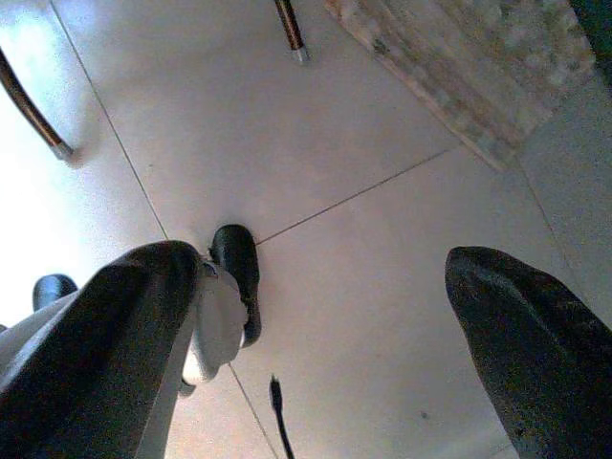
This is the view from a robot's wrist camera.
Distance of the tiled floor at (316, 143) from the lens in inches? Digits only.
24.6
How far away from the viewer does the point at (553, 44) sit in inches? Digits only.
25.8
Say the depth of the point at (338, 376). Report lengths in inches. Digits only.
25.1
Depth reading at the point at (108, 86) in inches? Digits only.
23.3
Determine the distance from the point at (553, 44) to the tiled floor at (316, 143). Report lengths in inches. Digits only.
17.3
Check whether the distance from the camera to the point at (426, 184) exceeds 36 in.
No.
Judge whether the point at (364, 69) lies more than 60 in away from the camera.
No.
